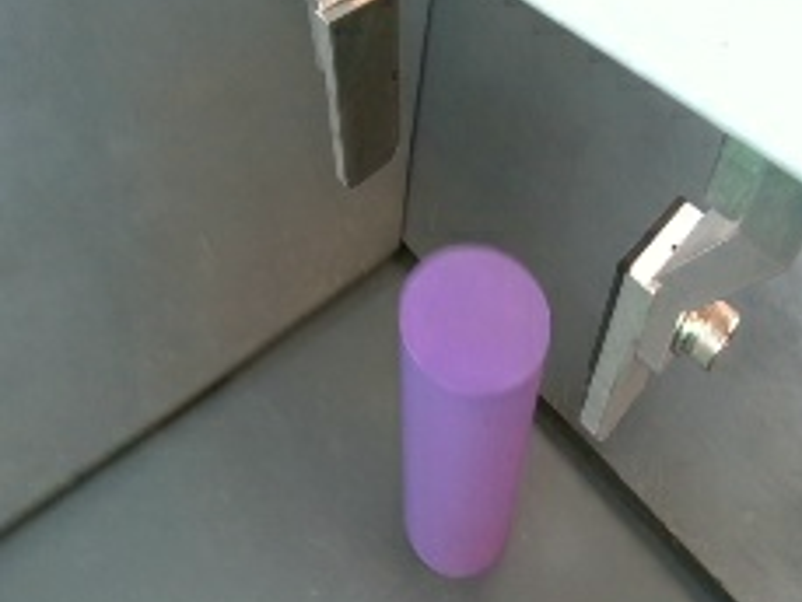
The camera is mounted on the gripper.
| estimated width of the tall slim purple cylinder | 4.2 cm. |
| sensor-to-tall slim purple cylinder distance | 17.7 cm. |
